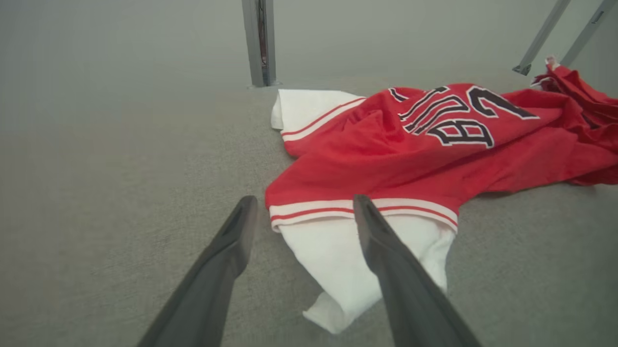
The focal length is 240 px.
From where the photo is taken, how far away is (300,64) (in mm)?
699

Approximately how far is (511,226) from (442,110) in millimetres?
128

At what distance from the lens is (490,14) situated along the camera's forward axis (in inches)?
29.82

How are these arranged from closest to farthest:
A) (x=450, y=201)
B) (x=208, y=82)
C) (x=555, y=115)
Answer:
(x=450, y=201) < (x=555, y=115) < (x=208, y=82)

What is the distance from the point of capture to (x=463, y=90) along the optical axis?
0.775ft

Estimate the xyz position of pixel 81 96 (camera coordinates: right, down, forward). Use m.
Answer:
(-0.538, -0.183, 0.559)

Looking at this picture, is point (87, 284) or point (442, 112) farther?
point (442, 112)

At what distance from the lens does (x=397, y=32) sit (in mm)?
714

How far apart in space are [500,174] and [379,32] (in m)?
0.628

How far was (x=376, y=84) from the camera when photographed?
1.394 ft

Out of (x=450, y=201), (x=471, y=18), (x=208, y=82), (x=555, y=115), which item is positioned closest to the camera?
(x=450, y=201)

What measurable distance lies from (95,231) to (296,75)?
24.99 inches

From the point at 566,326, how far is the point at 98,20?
821 millimetres

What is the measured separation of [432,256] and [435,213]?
3.4 centimetres

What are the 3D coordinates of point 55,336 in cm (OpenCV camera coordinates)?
(-16.6, 10.7, 14.2)

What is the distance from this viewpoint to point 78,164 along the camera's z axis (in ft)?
0.834

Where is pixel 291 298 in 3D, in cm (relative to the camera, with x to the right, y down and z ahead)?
(-1.2, 8.9, 16.7)

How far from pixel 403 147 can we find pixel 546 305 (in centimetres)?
16.8

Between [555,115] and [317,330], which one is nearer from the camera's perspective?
[317,330]

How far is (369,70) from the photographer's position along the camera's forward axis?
0.776 m

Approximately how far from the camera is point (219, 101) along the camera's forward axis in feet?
1.207

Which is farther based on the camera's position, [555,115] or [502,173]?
[555,115]

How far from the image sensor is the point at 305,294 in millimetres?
169
